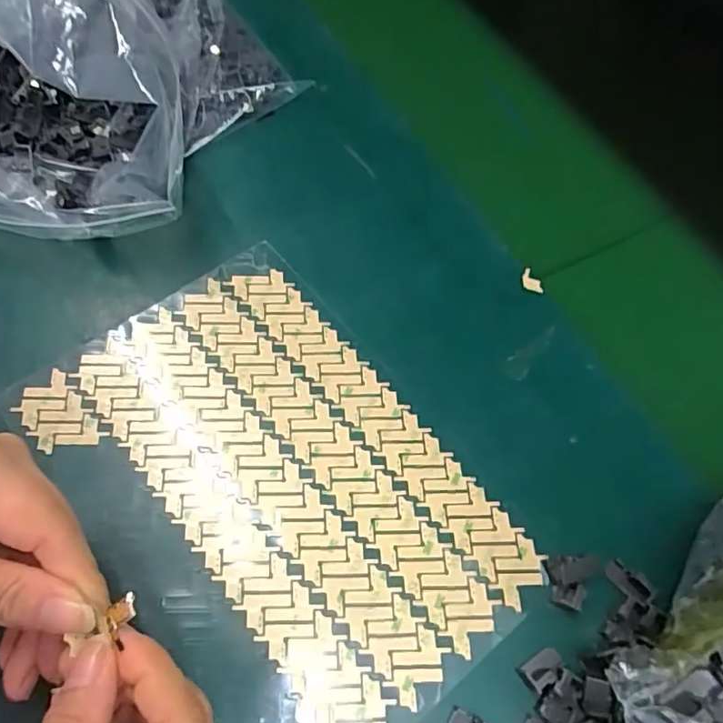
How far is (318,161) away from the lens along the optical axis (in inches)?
15.18

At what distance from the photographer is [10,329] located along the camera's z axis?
294 mm

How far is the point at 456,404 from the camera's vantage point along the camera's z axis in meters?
0.311

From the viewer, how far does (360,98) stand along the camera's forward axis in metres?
0.417

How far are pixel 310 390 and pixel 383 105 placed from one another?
9.03 inches

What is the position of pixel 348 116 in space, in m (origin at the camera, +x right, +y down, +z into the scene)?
(-0.011, -0.168, 0.409)

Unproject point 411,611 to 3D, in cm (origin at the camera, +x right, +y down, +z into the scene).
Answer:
(2.3, 11.6, 25.6)

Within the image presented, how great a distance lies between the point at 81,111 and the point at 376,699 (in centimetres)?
38.5

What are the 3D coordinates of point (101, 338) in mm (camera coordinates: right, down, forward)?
(-145, -12, 302)

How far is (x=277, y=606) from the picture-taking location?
24.9 cm

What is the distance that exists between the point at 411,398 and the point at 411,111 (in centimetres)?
22.5

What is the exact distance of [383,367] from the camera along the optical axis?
315mm

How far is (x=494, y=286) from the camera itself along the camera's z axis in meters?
0.354

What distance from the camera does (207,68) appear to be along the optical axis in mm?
402

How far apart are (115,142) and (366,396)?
0.224 metres

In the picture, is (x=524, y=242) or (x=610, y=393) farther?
(x=524, y=242)

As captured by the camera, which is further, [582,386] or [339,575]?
[582,386]

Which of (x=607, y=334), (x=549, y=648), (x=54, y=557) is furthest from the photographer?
(x=607, y=334)

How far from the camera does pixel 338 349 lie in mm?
319

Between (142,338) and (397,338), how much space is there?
0.144 meters

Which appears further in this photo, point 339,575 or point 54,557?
point 339,575

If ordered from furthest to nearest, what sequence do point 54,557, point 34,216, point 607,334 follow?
point 607,334 → point 34,216 → point 54,557

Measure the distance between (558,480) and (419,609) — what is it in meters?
0.100
